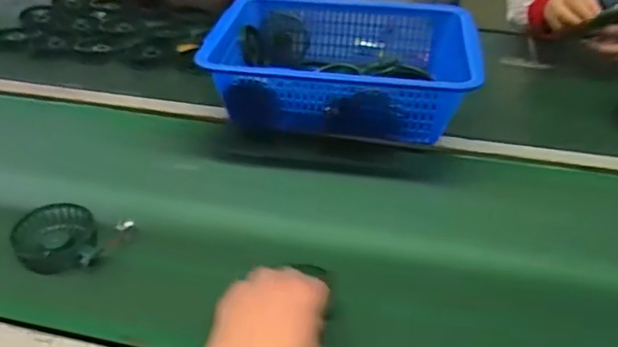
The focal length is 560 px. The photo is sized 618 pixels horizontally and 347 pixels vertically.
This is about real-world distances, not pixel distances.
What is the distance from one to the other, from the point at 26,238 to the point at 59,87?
0.361 metres

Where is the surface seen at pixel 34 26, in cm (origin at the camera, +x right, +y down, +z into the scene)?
(-53.5, -28.7, 107.3)

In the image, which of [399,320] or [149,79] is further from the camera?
[399,320]

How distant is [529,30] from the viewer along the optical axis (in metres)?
1.177

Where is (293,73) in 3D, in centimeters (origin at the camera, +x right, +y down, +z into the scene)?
(-2.1, -13.2, 74.8)

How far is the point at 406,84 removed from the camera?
739 millimetres

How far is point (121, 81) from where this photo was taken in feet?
3.039

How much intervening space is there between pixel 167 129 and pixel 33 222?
0.932ft

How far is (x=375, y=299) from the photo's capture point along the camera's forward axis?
1123 millimetres

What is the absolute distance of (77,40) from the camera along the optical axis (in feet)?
3.374

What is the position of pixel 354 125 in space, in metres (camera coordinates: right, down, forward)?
(0.063, -0.067, 0.786)

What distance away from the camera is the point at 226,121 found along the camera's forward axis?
2.812ft

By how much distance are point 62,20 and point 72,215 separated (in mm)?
621

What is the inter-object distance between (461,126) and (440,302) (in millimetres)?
408

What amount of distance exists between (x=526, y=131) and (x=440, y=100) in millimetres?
471

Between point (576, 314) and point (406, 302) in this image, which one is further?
point (406, 302)

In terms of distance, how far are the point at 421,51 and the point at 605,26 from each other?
30.1 cm

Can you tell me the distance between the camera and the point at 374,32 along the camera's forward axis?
97.5cm

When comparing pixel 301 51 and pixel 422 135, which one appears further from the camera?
pixel 301 51

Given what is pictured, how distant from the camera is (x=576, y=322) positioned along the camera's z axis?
3.125 feet

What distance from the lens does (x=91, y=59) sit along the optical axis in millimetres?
976

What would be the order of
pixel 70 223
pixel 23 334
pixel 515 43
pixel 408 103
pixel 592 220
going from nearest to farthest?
pixel 23 334 < pixel 70 223 < pixel 408 103 < pixel 592 220 < pixel 515 43

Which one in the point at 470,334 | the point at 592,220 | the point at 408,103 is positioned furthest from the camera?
the point at 470,334
